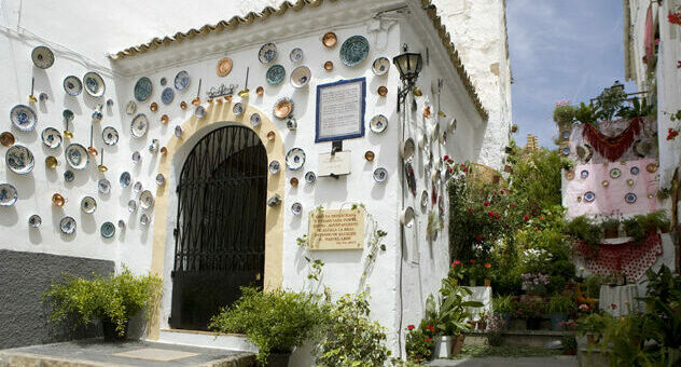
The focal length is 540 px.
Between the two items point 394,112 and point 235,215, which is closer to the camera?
point 394,112

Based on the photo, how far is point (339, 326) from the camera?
18.2 ft

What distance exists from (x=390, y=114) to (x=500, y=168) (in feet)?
21.8

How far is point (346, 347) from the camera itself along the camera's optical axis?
5.54 metres

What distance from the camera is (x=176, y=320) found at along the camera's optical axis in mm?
7092

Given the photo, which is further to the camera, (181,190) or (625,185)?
(625,185)

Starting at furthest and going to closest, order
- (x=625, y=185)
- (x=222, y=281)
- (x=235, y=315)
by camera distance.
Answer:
(x=625, y=185)
(x=222, y=281)
(x=235, y=315)

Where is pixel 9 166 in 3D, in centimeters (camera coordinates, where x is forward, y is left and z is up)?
(636, 393, 20)

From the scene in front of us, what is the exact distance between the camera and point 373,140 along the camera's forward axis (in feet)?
19.7

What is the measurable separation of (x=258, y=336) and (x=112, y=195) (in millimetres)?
3396

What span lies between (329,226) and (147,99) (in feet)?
11.8

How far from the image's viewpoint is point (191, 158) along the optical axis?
7.51 metres

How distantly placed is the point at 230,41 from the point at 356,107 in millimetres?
2126

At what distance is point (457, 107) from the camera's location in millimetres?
9342

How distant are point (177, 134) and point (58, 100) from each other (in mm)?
1533

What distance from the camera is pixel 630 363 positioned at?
403cm

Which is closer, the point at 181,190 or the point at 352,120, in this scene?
the point at 352,120

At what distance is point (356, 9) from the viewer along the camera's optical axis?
6246mm

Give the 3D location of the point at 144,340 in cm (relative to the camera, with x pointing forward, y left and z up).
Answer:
(704, 257, -206)

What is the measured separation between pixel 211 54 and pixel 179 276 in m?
3.04

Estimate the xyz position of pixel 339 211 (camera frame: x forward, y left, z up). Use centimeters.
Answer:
(602, 1, -31)

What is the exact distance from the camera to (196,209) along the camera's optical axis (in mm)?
7553

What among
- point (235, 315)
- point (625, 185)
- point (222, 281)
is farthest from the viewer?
point (625, 185)
